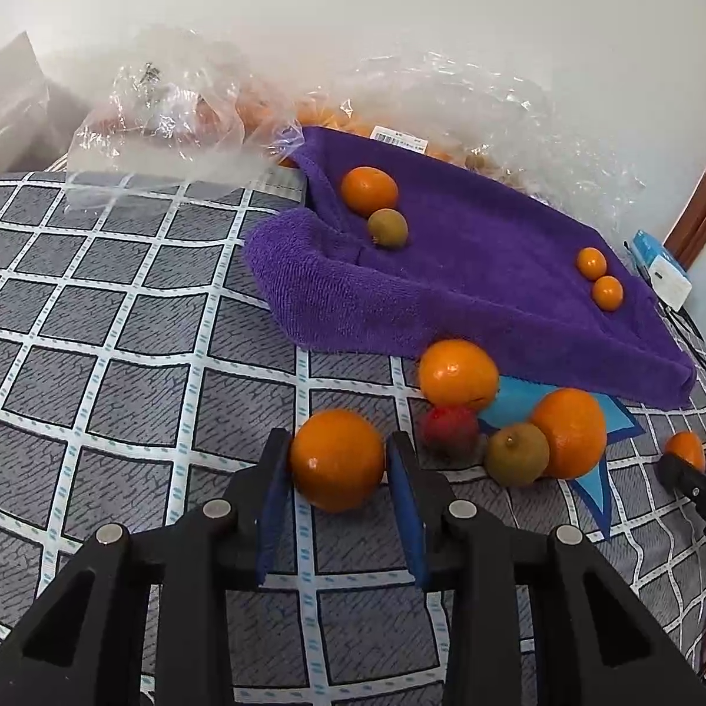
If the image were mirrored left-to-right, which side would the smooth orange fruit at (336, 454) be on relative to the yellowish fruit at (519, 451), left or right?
right
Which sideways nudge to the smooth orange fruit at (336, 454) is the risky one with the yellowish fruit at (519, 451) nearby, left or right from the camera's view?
right
